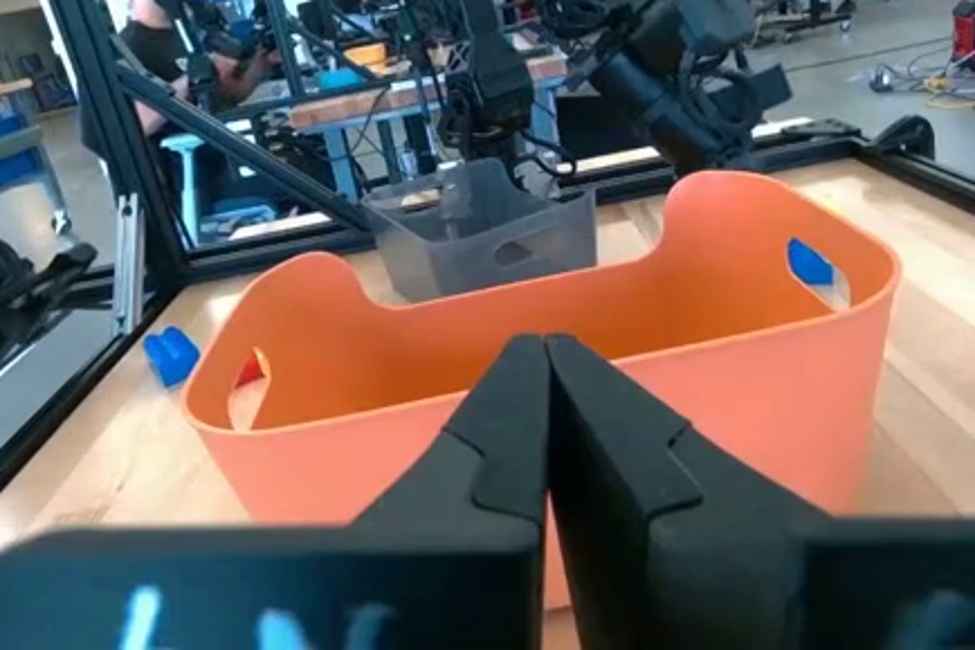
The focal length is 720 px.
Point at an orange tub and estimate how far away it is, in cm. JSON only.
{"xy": [702, 316], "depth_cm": 41.0}
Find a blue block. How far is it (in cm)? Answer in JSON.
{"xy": [174, 356], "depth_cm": 56.0}
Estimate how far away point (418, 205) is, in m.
0.691
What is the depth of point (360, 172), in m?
2.060
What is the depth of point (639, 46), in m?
0.539
